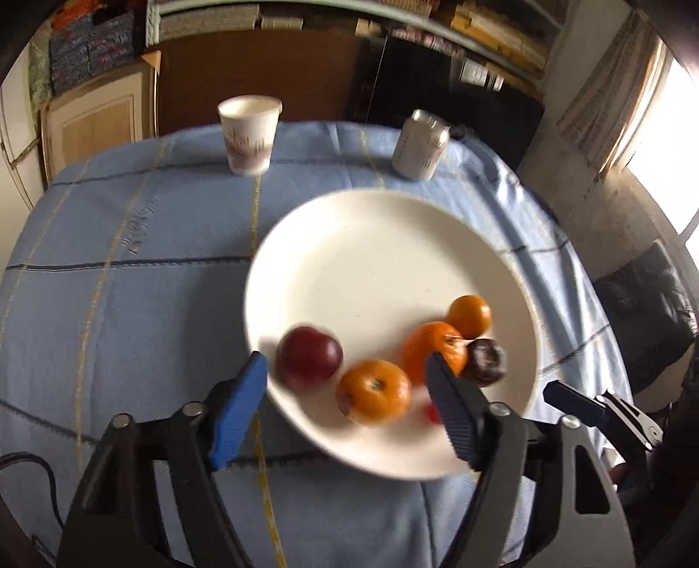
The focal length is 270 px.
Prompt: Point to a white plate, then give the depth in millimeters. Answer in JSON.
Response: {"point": [371, 245], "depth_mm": 255}

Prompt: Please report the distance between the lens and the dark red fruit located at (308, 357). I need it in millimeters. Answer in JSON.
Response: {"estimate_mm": 146}

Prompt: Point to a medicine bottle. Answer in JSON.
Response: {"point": null}

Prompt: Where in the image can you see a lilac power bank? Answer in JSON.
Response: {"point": null}

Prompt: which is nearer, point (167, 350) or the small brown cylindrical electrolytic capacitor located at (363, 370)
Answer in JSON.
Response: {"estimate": null}

